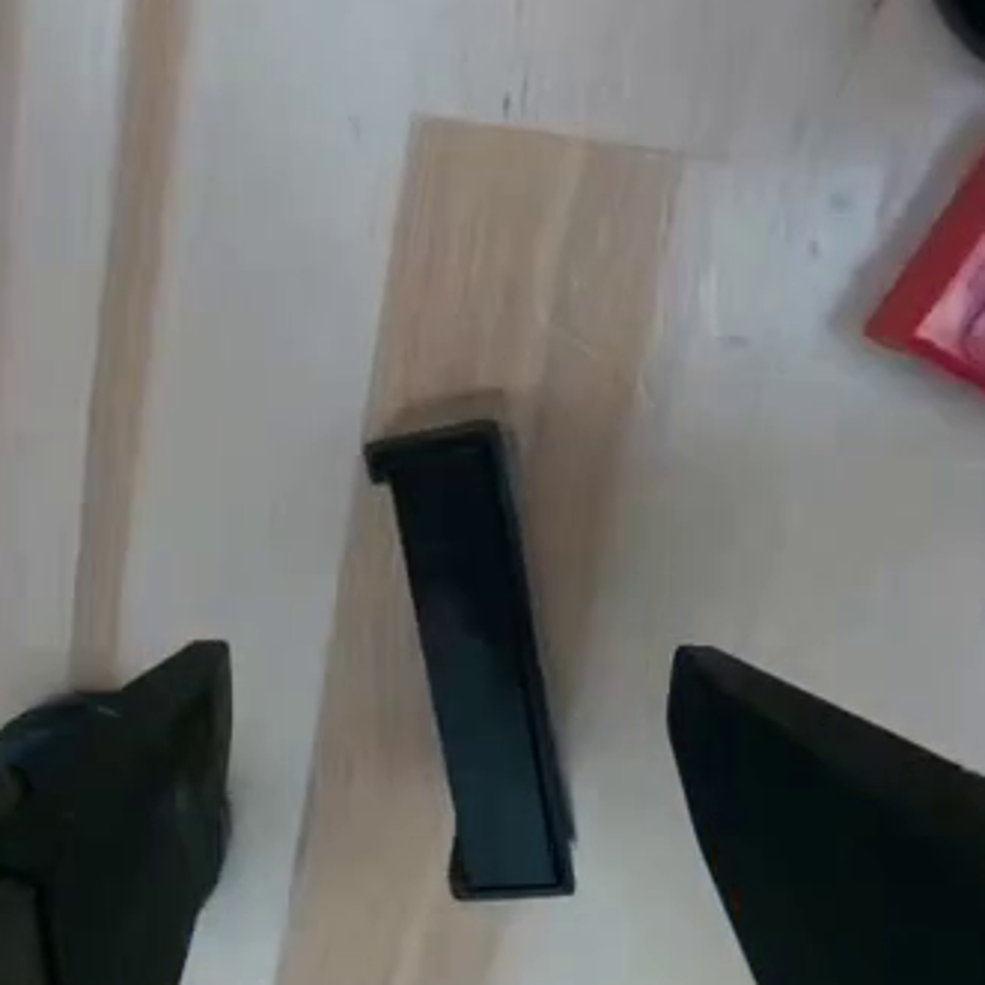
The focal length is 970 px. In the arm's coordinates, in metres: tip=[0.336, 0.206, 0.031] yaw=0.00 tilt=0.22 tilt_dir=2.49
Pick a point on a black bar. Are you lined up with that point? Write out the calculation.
Black bar: at (471, 662)
Spot straight below the gripper: (458, 663)
Offset right in the image ≈ 0.001 m
Offset up in the image ≈ 0.001 m
Image right, in the arm's axes = (cos(yaw), sin(yaw)) = (cos(0.00), sin(0.00)) = (1.000, 0.000)
Image up, in the arm's axes = (-sin(yaw), cos(yaw)) = (0.000, 1.000)
Move = offset right × image right + offset up × image up = 0.001 × (1.000, 0.000) + 0.001 × (0.000, 1.000) = (0.001, 0.001) m
Target = tip + move = (0.336, 0.206) + (0.001, 0.001) = (0.337, 0.207) m
Length of the move = √(0.001² + 0.001²) = 0.001 m
Lined up (within 0.02 m)? 0.001 < 0.02, so yes
